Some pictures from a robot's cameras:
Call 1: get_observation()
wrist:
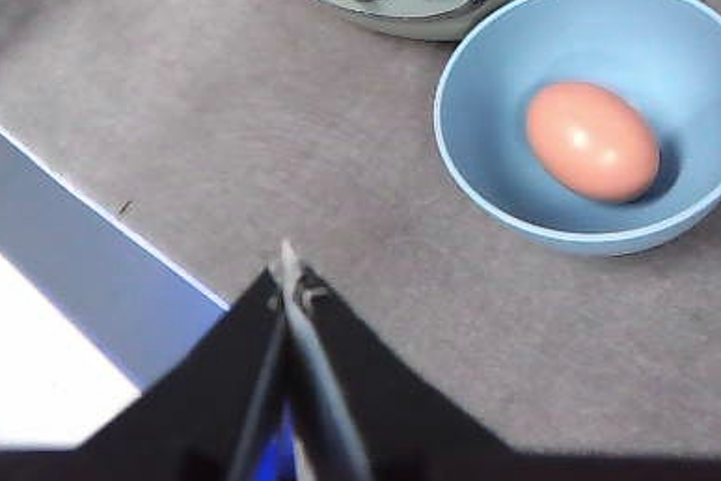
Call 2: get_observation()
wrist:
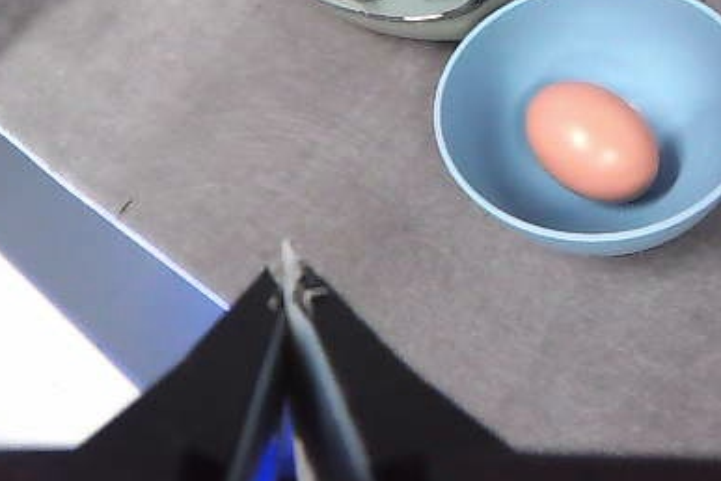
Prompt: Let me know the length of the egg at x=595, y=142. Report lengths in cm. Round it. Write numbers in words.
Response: six centimetres

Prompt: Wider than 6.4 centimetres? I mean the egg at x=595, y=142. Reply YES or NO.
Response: NO

